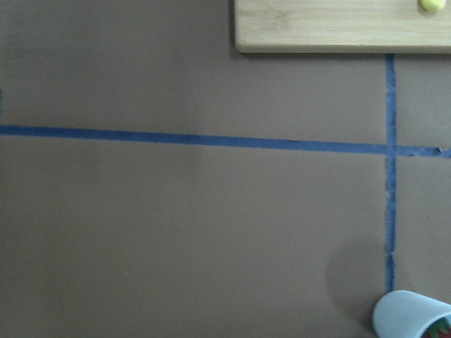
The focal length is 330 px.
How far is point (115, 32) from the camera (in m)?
0.32
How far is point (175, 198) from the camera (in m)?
0.31
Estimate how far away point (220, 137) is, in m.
0.31
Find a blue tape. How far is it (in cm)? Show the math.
Position in the image: (390, 224)
Opposite edges: (391, 54), (391, 290)
Span in the image = 290 − 54 = 236 px
Real span ≈ 22.8 cm
Distance from the camera = focal length × real span ÷ span in the image = 330 × 22.8 ÷ 236 = 31.9 cm
